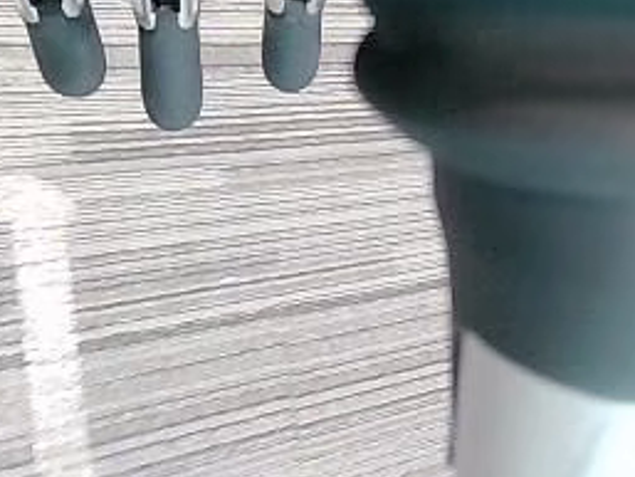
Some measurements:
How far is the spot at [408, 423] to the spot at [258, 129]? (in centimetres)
30.3cm

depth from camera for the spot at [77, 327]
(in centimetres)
52.9cm

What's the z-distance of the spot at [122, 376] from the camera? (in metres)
0.549m

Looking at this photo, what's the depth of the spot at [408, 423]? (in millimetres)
704mm

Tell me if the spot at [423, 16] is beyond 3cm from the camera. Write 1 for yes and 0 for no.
1

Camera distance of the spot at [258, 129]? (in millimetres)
617mm

